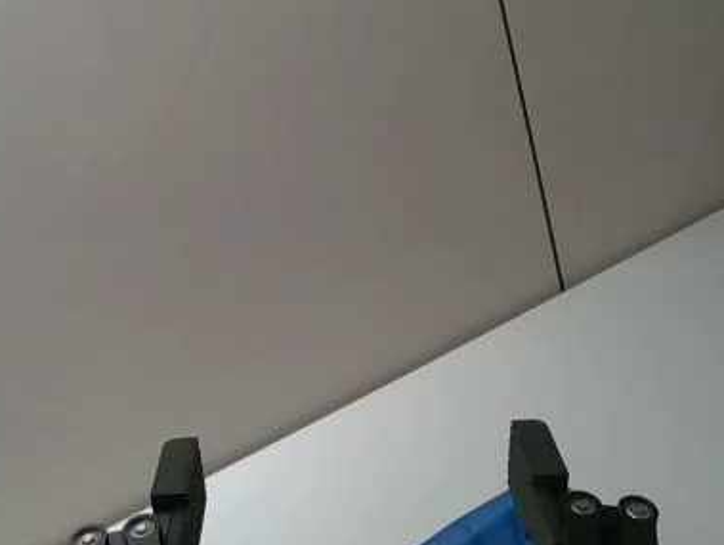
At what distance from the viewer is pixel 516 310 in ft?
2.204

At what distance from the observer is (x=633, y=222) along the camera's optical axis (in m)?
0.714

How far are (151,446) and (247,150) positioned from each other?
0.726 ft

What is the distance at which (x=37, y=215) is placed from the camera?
0.471 metres

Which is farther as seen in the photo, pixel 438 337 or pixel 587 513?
pixel 438 337

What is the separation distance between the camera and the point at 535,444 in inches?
6.87

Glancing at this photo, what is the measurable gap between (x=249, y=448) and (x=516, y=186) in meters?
0.304

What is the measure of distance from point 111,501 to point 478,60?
43.0 centimetres

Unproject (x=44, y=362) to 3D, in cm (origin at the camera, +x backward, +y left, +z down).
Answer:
(-48.8, 20.8, 5.9)

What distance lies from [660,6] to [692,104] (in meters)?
0.101

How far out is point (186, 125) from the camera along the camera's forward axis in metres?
0.502

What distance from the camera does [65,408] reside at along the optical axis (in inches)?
19.76

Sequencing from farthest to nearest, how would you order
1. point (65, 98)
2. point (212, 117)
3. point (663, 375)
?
point (663, 375), point (212, 117), point (65, 98)

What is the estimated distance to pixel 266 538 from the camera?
0.499 meters

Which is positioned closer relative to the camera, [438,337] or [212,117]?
[212,117]

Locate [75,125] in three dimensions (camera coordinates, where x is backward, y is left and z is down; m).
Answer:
(-0.469, 0.185, -0.095)

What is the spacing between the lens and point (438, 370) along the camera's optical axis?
626 mm

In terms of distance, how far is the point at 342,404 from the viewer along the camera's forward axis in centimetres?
60.9

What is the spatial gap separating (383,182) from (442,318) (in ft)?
0.427

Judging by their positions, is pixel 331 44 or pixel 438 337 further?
pixel 438 337

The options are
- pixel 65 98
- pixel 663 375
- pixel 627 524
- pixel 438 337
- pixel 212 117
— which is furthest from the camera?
pixel 438 337

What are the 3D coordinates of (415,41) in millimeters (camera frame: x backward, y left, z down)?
(-565, -41, -176)

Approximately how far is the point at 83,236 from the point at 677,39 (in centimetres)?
54.1
